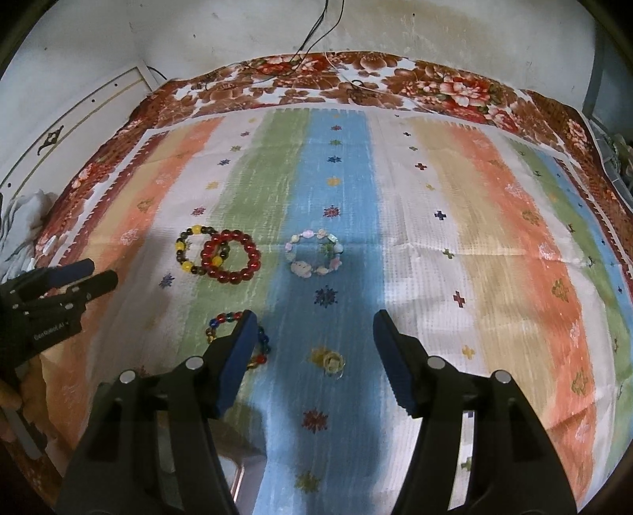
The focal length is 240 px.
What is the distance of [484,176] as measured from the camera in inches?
13.28

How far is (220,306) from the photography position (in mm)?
235

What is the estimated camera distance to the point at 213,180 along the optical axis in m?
0.362

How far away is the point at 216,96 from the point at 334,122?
470 mm

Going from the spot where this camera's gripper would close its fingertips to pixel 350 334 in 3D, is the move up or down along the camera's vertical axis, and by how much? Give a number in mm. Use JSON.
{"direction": "down", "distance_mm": 35}

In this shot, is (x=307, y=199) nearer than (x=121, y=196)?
Yes

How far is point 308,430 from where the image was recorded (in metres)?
0.162

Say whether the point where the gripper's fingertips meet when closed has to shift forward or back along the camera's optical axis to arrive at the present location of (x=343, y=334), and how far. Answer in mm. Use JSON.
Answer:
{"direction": "forward", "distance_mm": 84}

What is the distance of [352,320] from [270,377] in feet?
0.300

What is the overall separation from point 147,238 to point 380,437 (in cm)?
38.1

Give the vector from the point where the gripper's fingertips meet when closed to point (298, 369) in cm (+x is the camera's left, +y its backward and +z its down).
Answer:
(1.7, -6.7, 6.1)

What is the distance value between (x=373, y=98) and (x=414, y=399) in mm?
682

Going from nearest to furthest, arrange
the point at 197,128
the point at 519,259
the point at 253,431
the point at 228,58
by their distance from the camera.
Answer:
1. the point at 253,431
2. the point at 519,259
3. the point at 197,128
4. the point at 228,58

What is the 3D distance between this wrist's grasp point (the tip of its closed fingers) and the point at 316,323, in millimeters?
95

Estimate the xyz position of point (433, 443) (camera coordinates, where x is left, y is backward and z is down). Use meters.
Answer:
(-0.029, -0.041, 0.046)

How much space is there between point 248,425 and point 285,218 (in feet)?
0.777

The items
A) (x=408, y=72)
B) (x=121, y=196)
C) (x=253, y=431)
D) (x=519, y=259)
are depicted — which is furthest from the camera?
(x=408, y=72)

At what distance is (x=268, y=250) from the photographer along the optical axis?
0.897 ft

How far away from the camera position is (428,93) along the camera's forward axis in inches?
21.85

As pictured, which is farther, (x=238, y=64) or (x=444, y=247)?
(x=238, y=64)

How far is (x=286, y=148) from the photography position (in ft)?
1.311

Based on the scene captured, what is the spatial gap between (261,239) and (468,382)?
0.847 feet

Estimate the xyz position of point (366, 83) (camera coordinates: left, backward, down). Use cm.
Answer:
(-15.3, -59.1, -52.3)

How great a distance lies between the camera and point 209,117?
1.753ft

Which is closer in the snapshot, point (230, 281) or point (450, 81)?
point (230, 281)

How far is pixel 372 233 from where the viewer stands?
27.8cm

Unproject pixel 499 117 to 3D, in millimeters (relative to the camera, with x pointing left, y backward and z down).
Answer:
(-573, -505, -438)
